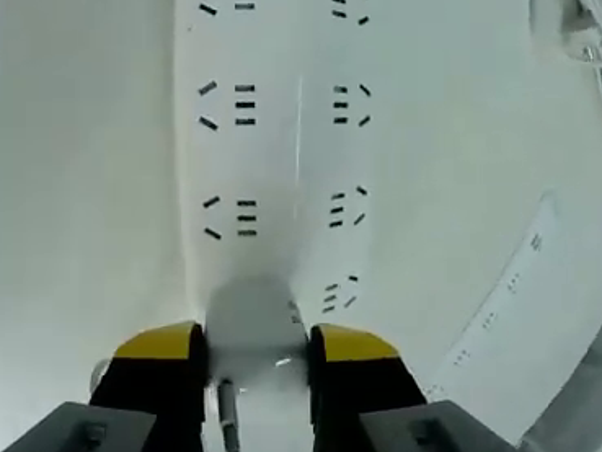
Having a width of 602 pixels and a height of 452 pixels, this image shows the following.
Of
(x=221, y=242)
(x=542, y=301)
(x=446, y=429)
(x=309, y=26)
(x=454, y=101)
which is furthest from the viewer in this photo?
(x=542, y=301)

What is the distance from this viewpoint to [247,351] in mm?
107

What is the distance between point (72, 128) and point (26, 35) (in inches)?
2.15

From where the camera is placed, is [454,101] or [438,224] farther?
[438,224]

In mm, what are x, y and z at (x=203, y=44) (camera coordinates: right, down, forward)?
(-36, -68, 115)

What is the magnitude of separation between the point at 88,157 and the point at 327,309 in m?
0.142

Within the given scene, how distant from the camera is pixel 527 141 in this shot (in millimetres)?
229

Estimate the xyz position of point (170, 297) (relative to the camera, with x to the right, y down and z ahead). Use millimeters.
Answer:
(-70, 41, 178)

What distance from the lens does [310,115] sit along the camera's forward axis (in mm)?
134

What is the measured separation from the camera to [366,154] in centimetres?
15.5

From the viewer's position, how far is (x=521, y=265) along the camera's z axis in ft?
0.911

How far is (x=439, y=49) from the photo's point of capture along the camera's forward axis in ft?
0.582

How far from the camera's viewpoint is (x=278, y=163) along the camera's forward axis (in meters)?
0.137

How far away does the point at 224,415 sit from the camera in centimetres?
9.6

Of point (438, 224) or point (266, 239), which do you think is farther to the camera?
point (438, 224)

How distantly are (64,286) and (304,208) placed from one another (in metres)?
0.136

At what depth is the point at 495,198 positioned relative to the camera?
0.233 m

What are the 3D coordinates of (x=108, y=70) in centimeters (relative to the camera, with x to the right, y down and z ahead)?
(-8.6, -6.9, 12.8)

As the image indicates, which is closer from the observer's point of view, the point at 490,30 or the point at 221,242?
the point at 221,242

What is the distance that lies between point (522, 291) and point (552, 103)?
0.179 meters

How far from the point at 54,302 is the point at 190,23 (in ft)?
0.538

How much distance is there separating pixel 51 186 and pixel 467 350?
0.350 m

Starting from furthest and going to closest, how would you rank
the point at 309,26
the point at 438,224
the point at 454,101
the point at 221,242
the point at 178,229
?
the point at 438,224 > the point at 454,101 > the point at 178,229 > the point at 221,242 > the point at 309,26
